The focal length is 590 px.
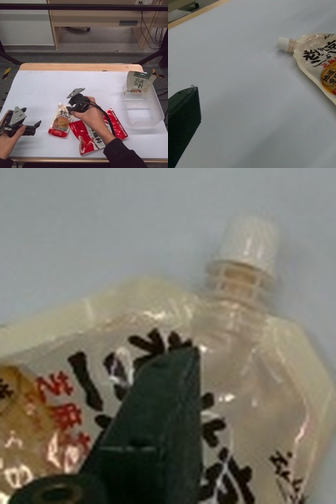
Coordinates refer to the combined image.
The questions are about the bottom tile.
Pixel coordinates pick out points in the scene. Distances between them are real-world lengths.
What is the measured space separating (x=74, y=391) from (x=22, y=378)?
1.4 cm

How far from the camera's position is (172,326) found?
0.176 metres

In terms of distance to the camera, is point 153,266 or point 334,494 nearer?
point 334,494

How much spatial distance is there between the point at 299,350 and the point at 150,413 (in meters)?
0.098

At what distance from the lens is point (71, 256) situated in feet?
0.656

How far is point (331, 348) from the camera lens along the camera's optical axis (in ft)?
0.586

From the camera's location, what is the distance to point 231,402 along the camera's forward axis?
6.53 inches

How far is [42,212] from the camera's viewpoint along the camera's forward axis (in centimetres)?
20.9

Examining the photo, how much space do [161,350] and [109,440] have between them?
100 millimetres

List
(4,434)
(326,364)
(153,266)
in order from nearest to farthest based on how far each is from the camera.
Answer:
(4,434)
(326,364)
(153,266)

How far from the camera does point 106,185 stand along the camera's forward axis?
0.213 meters

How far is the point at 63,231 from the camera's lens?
205 millimetres

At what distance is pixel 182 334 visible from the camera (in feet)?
0.573

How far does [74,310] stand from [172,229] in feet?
0.149

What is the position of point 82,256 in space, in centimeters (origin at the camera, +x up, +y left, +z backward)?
(2.6, 2.7, -20.0)

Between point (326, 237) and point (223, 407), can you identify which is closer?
point (223, 407)

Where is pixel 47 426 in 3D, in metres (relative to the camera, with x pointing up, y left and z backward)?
(-0.023, 0.030, -0.157)

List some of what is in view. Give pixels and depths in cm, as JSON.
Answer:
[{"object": "spouted sauce pouch", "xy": [14, 440], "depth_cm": 15.5}]
